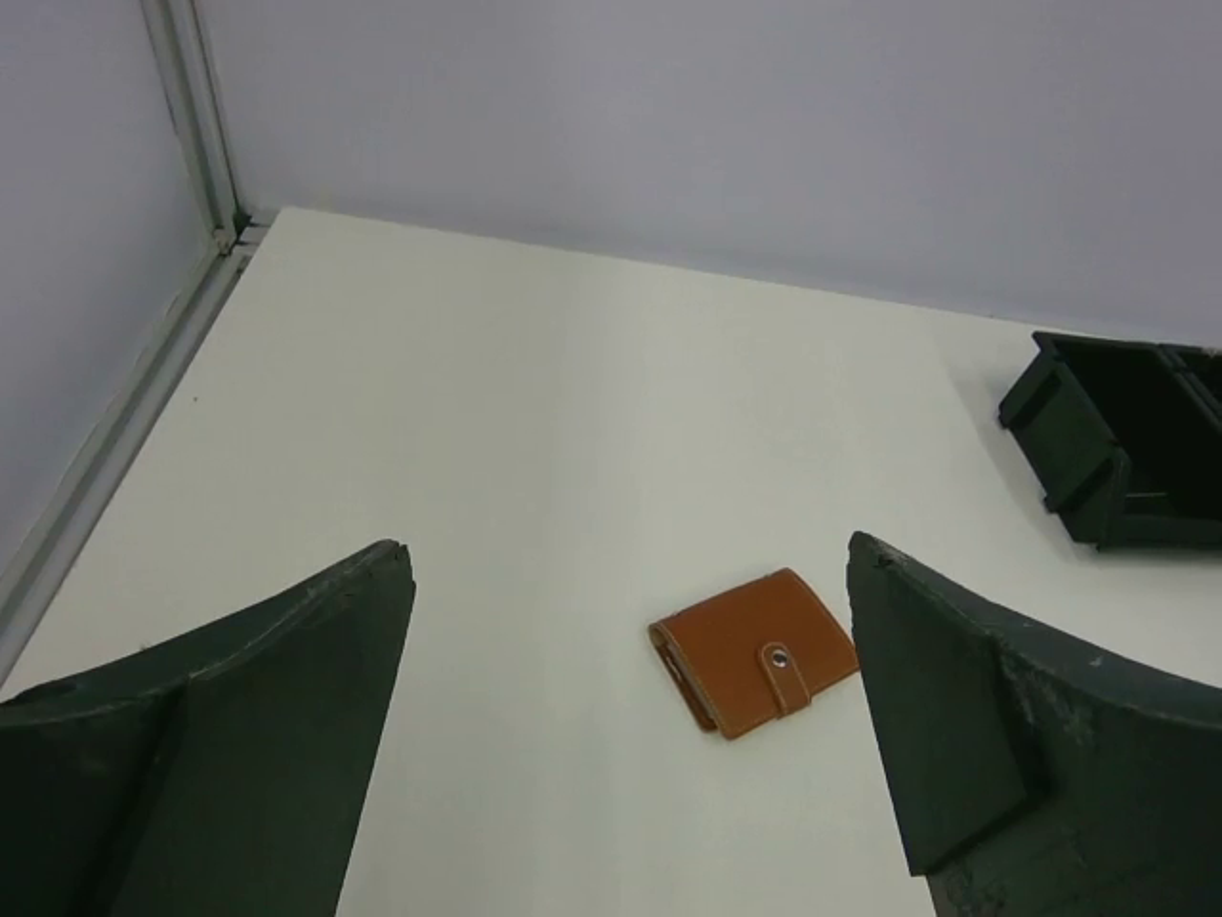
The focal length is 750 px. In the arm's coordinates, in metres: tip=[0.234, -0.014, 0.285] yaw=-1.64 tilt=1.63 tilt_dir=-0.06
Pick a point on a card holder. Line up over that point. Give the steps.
Card holder: at (755, 652)
Where the gripper would land: (524, 900)
Gap right in the image ~ 0.120 m
Gap up in the image ~ 0.130 m
Image right, in the arm's axes = (cos(yaw), sin(yaw)) = (cos(-1.64), sin(-1.64)) = (-0.069, -0.998)
Image up, in the arm's axes = (-sin(yaw), cos(yaw)) = (0.998, -0.069)
Move = gap right * image right + gap up * image up = 0.120 * (-0.069, -0.998) + 0.130 * (0.998, -0.069) = (0.121, -0.129) m
Target = tip + move = (0.234, -0.014) + (0.121, -0.129) = (0.355, -0.143) m
Length of the move = sqrt(0.121**2 + (-0.129)**2) = 0.177 m
Lined up to begin with (within 0.02 m)? 0.177 >= 0.02, so no
